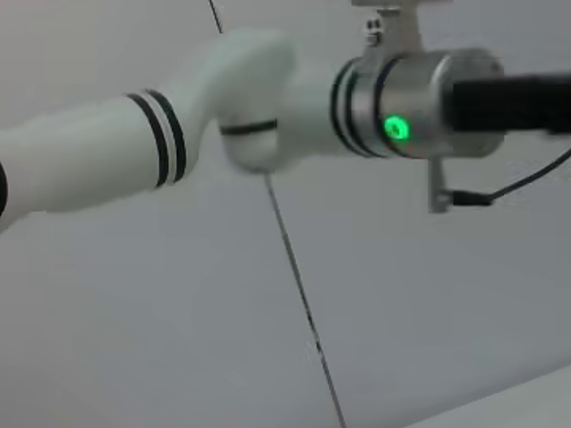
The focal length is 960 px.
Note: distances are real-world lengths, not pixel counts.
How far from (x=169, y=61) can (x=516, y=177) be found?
1.175ft

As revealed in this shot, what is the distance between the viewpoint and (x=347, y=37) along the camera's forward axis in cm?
93.0

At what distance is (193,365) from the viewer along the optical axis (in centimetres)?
92.2

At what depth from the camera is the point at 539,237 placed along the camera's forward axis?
3.154ft

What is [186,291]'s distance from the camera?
920 millimetres

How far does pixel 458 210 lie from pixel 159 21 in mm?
340

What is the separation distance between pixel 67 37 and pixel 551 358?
56.4 cm

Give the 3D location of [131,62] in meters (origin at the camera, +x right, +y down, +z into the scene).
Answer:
(-0.141, -0.140, 0.905)

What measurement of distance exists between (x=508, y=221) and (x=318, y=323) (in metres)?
0.217

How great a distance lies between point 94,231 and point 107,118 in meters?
0.386

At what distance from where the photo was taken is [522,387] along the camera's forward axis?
94.6 cm

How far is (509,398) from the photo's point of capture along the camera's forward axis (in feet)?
3.027

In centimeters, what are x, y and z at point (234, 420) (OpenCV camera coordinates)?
(-4.8, 19.8, 92.9)

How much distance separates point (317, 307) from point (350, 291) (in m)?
0.036

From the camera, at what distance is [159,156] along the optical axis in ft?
1.779

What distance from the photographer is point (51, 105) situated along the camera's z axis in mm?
897

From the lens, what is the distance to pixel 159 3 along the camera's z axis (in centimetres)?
90.7

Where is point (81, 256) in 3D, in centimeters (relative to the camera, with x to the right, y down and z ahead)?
(-18.6, 3.9, 90.5)
